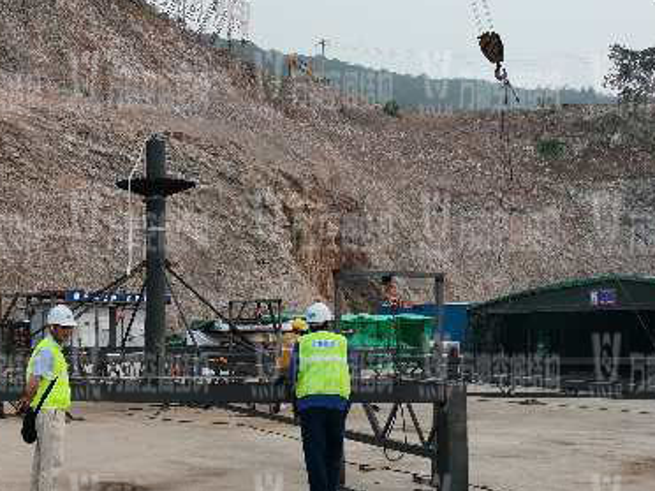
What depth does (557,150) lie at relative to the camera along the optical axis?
2824 inches

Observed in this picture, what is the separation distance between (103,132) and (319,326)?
114 feet

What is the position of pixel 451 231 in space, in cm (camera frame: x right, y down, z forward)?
(698, -79, 6051)

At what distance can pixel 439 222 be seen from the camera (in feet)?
198

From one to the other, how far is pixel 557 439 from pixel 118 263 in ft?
82.0

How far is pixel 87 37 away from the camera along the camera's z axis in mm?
50466

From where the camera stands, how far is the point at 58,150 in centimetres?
4010

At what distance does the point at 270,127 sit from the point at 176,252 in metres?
17.4

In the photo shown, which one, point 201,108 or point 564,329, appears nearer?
point 564,329

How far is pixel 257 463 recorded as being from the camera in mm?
12134

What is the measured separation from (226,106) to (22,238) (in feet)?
68.4

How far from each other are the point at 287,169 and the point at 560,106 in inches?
1335

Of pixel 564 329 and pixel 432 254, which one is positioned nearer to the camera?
pixel 564 329

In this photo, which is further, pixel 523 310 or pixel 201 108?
pixel 201 108

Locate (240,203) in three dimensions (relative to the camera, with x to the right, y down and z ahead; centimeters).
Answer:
(-375, -181, 4464)

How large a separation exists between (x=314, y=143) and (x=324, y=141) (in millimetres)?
2141

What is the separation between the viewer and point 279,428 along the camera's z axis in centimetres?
1626

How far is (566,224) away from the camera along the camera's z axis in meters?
65.7

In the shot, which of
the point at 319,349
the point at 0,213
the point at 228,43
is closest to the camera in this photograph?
the point at 319,349

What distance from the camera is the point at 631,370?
2644 centimetres

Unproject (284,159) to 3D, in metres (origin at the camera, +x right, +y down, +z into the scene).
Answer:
(-2.16, -4.24, 51.59)

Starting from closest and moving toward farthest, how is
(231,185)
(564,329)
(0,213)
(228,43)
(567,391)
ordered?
(567,391) < (564,329) < (0,213) < (231,185) < (228,43)

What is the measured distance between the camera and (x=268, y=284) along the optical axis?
1682 inches
